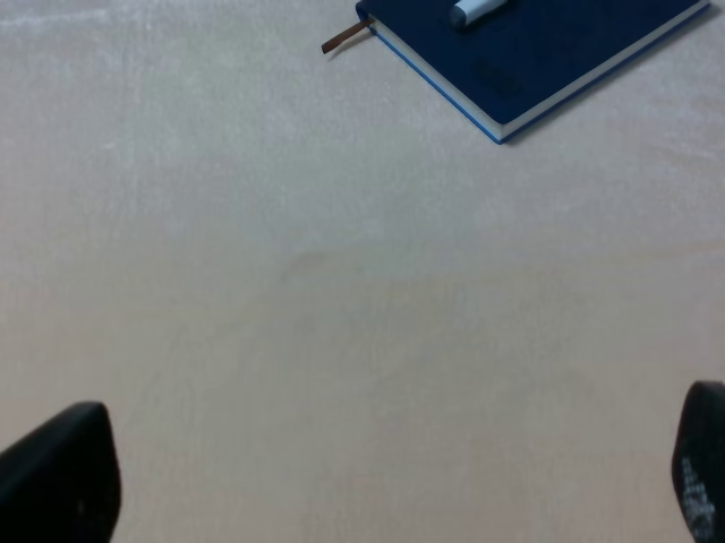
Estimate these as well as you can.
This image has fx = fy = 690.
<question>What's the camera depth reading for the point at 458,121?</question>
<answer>445 millimeters</answer>
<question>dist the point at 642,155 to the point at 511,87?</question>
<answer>92 millimeters</answer>
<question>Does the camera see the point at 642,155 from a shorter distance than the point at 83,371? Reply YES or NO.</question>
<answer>NO</answer>
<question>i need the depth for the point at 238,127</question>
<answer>443 millimeters</answer>
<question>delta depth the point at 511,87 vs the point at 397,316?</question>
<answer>69 millimeters</answer>
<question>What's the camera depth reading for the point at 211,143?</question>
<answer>436 millimeters</answer>
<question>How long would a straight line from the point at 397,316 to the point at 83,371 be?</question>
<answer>166 millimeters</answer>
